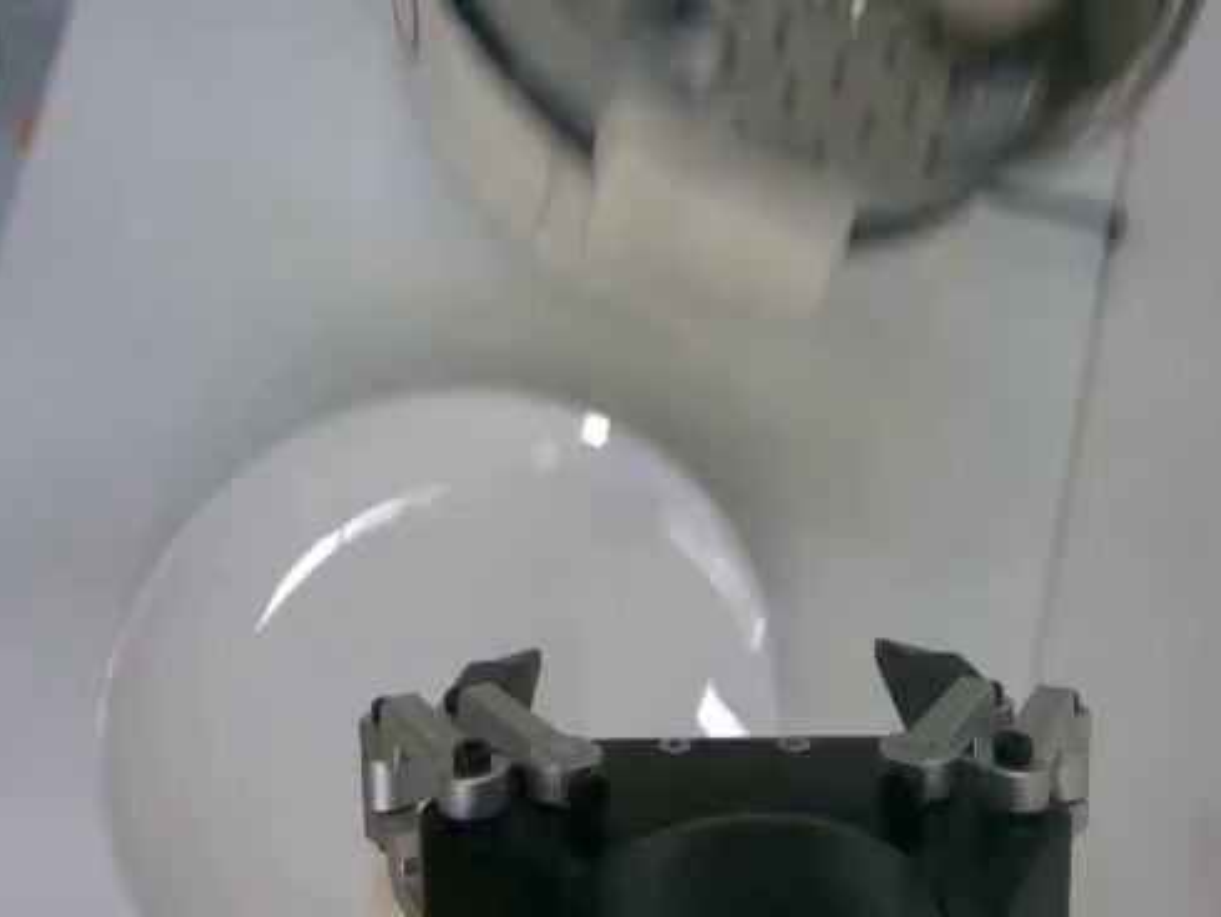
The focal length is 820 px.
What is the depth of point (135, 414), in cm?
36.0
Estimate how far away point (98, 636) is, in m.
0.353
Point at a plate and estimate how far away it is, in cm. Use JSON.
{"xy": [250, 721], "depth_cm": 36.8}
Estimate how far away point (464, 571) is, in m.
0.402
